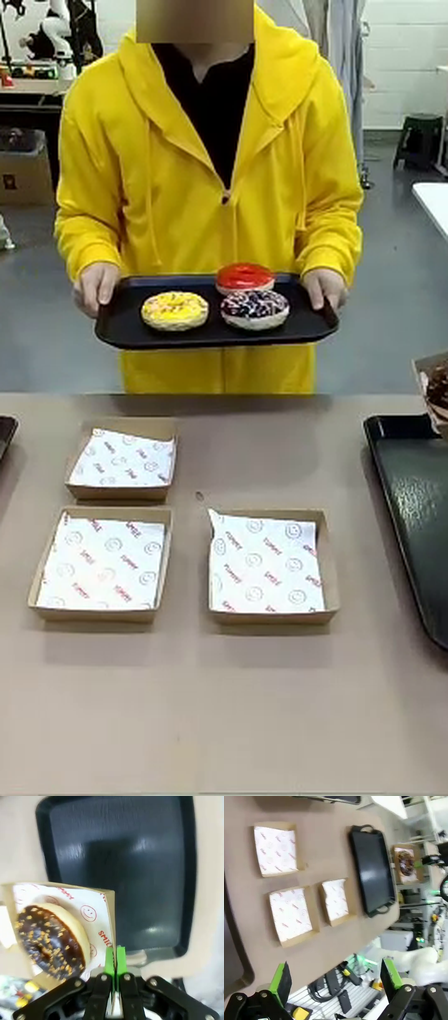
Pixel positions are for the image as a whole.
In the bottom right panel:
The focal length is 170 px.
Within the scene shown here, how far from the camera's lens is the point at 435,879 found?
74.69 inches

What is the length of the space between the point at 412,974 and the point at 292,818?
831 mm

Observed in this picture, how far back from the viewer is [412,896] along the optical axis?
87.45 inches

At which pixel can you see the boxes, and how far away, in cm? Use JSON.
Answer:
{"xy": [293, 915], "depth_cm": 46.7}

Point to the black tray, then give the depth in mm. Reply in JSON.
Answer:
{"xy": [372, 870], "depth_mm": 745}

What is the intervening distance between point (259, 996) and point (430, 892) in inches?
101.25

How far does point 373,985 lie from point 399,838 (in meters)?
2.949

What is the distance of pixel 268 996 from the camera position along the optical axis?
3.39 inches

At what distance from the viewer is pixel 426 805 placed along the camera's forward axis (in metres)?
2.626

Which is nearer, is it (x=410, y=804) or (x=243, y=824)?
(x=243, y=824)

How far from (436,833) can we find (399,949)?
2391 millimetres

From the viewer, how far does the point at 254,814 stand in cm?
37.2

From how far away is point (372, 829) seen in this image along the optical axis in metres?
0.753

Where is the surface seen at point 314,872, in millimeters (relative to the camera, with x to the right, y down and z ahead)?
(-68, -112, 521)

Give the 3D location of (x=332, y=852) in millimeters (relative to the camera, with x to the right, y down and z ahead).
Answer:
(-11, -198, 579)

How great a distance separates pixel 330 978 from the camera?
29.02 inches

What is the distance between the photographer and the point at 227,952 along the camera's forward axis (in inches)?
12.99

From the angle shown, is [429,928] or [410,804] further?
[410,804]
